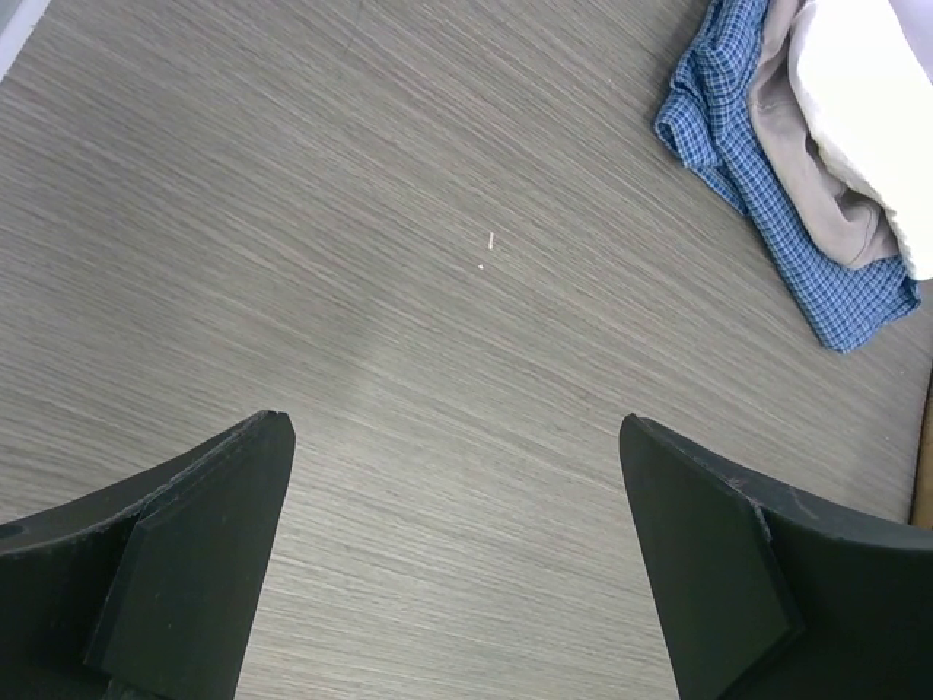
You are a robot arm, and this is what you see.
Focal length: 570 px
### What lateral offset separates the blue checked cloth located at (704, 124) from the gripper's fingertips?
Right 16.8 cm.

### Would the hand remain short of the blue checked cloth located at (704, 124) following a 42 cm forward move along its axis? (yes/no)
No.

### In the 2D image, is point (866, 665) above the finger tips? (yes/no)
No.

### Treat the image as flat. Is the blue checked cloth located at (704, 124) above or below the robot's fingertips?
Above.

